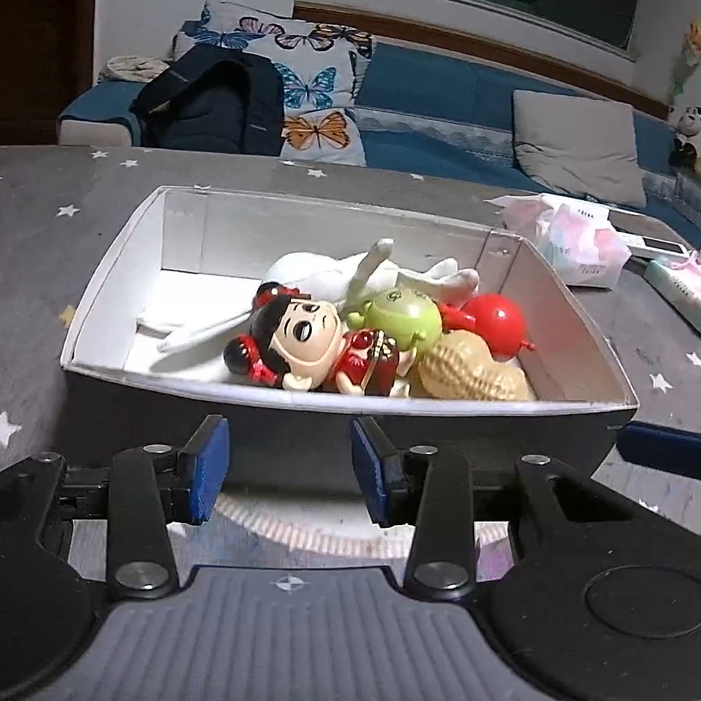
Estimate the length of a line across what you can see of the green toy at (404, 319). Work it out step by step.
True size ≈ 4.9 cm
Opposite edges: (367, 301), (439, 336)
Size in pixels = √((439 − 367)² + (336 − 301)²) = 80 px
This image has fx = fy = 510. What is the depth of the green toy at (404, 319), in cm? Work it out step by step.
Distance from the camera = focal length × true size / size in pixels = 510 × 4.9 / 80 = 31.2 cm
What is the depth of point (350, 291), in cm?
32.6
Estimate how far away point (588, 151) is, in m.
1.76
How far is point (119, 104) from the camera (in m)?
1.23
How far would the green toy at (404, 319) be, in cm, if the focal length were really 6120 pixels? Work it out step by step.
Distance from the camera = focal length × true size / size in pixels = 6120 × 4.9 / 80 = 374.9 cm
